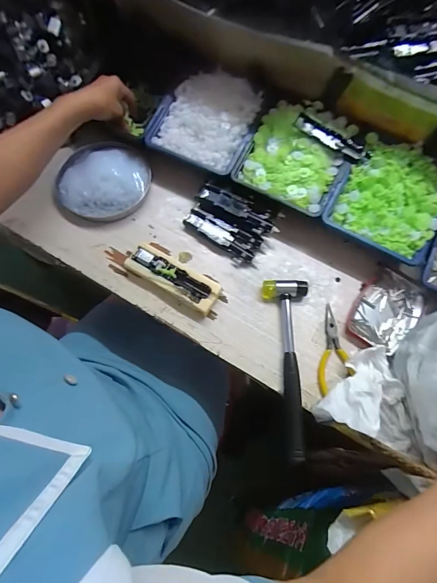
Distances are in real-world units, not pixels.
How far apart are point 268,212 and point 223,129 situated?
0.142 m

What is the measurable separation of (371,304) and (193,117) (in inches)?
15.24

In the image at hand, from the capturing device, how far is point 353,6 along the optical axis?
423mm

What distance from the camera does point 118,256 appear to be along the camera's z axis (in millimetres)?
503

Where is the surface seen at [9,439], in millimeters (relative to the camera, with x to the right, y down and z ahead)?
(-128, 90, 204)

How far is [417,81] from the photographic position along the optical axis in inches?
15.74

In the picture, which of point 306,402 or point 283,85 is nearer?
point 306,402

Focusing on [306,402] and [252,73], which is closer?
[306,402]

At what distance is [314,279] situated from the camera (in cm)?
49.1

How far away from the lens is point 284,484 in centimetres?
84.9

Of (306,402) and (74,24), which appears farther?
(74,24)

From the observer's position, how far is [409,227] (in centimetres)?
45.4

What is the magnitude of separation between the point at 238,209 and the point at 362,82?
0.756 ft

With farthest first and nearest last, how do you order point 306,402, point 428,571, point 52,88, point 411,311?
point 52,88
point 411,311
point 306,402
point 428,571

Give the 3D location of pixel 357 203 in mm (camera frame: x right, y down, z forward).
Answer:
(198, -126, 474)

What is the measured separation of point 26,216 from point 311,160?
44.5 cm

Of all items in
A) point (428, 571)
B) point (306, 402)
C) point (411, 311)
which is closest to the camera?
point (428, 571)

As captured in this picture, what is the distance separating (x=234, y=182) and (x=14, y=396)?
0.383 metres

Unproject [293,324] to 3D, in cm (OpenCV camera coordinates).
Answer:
(10.6, 4.7, 47.2)

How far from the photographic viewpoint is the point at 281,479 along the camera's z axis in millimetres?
857

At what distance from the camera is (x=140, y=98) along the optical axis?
0.590m

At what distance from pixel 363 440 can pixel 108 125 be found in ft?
1.928

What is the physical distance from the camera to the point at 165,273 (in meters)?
0.467
